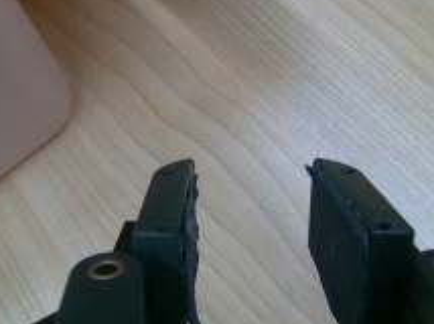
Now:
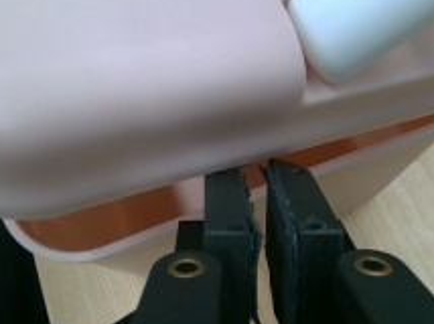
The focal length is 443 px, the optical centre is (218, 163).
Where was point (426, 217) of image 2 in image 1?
[135, 132]
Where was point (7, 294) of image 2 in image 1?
out of view
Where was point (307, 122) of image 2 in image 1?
out of view
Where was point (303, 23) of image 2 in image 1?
out of view
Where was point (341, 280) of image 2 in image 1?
on the gripper
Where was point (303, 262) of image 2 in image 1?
on the gripper
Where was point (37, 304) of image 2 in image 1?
out of view
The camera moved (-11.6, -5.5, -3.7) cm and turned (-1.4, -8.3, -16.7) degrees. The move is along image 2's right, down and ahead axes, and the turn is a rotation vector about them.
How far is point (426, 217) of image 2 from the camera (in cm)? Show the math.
In image 1: (135, 132)
Lens distortion: small
Without the rotation = (135, 132) rotated by (1.4, 8.3, 16.7) degrees = (213, 109)
Parallax in x = 213 - 426 = -213 px
Pixels from centre = 213 - 218 = -5 px
Depth = (focal length * move right - pixels from centre * move ahead) / parallax = (443 * (-11.6) - (-5) * (-3.7)) / (-213) = (-5138.8 - 18.5) / (-213) = -5157.3 / (-213) = 24.2 cm
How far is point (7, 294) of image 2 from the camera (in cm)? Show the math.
In image 1: out of view, so can't triangulate
Depth ≈ 24.6 cm
